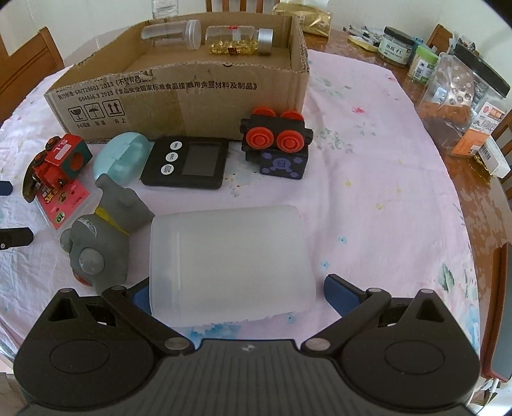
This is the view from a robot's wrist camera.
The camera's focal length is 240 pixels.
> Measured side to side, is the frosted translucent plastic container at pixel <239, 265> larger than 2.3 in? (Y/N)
Y.
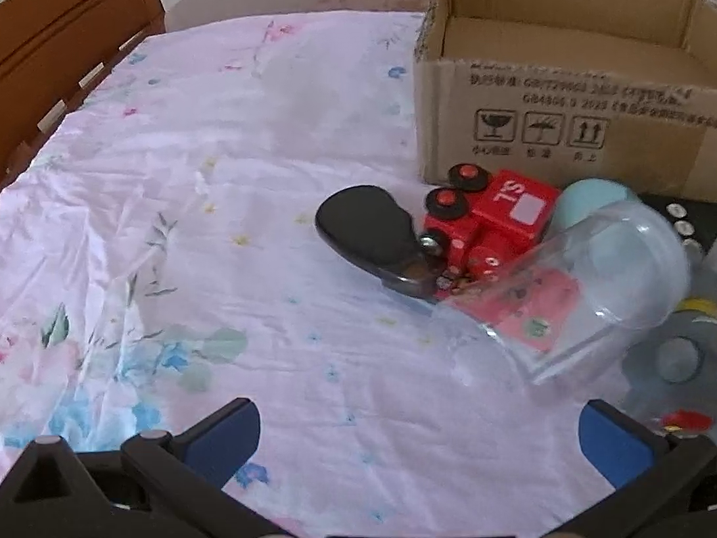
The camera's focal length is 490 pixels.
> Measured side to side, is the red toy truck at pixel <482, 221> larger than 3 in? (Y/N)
N.
